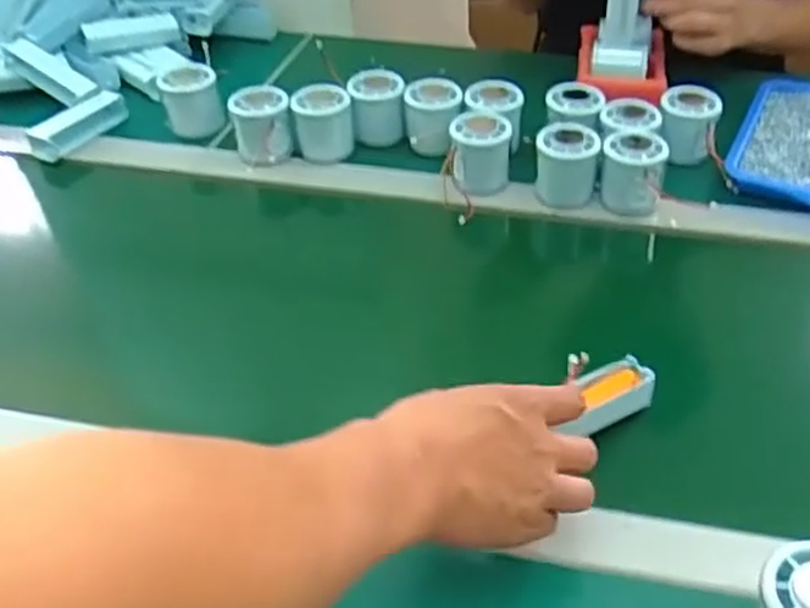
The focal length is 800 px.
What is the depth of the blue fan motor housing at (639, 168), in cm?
73.2
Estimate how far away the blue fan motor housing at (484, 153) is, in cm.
75.7
